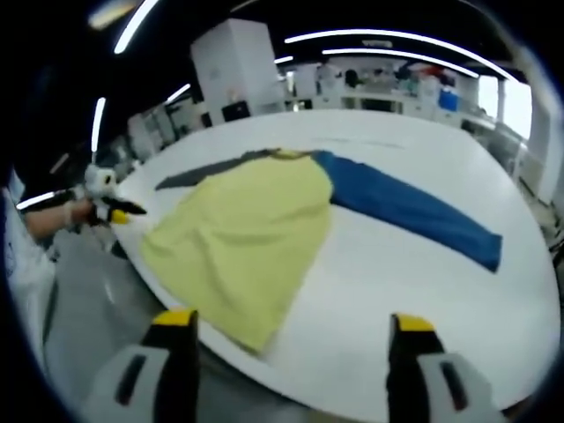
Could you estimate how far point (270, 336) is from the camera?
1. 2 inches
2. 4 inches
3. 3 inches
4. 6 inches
4. 6 inches

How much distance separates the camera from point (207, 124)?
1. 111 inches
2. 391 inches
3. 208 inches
1. 111 inches

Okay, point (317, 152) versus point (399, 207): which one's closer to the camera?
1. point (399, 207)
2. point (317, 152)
1. point (399, 207)

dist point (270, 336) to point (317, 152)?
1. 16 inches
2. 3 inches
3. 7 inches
1. 16 inches

